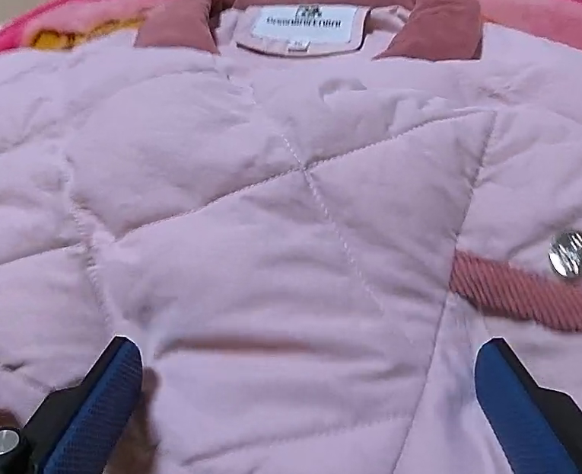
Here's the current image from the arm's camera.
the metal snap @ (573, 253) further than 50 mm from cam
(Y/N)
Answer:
Y
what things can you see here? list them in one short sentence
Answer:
there's a pale pink quilted jacket with a neck label, darker pink trim and metal snaps, some bright pink fabric behind it, and two dark gripper fingers.
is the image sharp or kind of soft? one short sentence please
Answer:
it's a bit soft and blurry, so the small text on the label is hard to read.
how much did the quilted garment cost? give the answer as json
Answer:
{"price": null, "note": "can't tell from the photo"}
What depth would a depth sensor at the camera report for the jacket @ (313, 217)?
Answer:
approx. 121 mm
